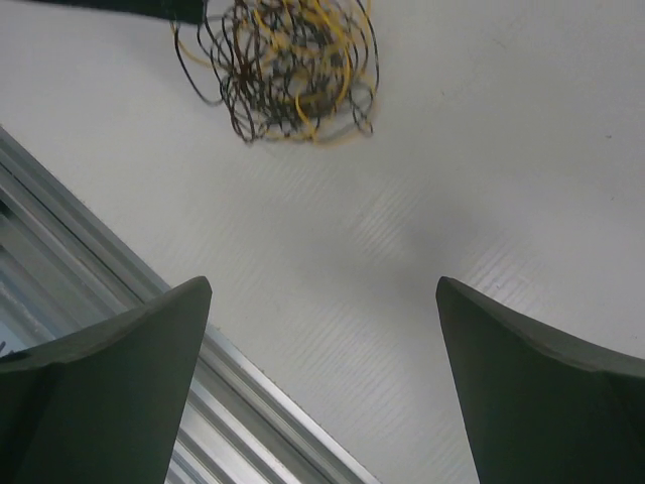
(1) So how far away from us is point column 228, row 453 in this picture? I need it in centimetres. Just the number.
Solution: 28.7
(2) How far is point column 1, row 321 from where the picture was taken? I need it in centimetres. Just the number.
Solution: 33.5
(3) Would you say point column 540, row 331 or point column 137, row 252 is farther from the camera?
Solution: point column 137, row 252
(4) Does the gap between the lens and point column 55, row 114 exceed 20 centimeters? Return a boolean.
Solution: True
